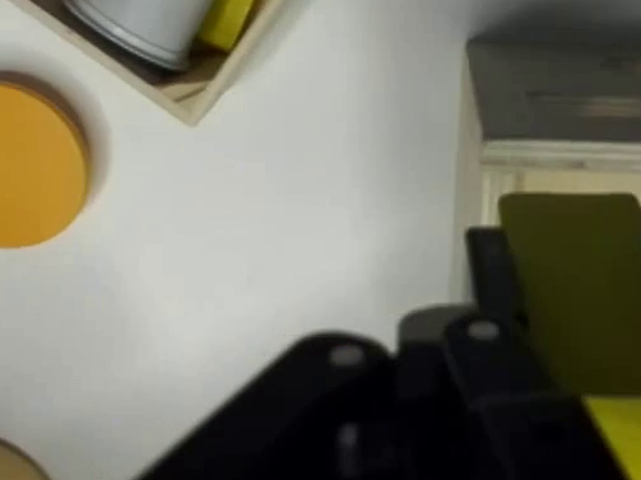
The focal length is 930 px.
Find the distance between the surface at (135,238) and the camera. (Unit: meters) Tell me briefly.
Looks like 0.42 m.

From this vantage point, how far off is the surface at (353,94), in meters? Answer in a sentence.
The depth is 0.39 m.

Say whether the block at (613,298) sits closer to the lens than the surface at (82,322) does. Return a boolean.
true

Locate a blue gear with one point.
I can't answer that: there isn't a blue gear in the photo.

